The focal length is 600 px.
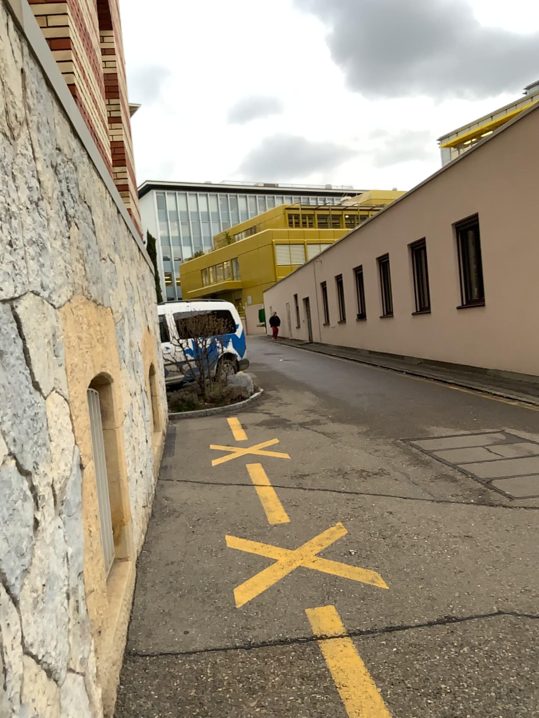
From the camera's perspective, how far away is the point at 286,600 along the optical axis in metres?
3.00

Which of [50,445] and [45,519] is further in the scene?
[50,445]

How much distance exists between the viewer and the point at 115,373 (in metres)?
3.39

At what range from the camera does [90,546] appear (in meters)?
2.26

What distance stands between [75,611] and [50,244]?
3.79 ft

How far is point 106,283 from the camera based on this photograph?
3500 mm

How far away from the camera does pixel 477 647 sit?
2.52 metres

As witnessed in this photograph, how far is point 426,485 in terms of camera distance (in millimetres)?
4742

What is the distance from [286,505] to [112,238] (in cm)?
228

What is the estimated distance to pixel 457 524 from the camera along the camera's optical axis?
3.91 m

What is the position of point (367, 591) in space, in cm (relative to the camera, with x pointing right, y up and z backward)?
(50, -122, -304)

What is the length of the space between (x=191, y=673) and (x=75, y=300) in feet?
5.21

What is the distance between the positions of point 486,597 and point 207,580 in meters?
1.44

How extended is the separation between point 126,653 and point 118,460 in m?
1.02

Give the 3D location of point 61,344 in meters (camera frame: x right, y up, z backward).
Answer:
(-0.68, 0.02, -1.96)

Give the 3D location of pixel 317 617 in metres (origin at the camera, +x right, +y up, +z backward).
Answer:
(0.23, -1.23, -2.77)

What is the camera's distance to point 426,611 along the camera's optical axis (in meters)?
2.83

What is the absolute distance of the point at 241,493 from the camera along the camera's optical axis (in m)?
4.89

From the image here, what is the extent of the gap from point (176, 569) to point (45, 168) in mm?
2386
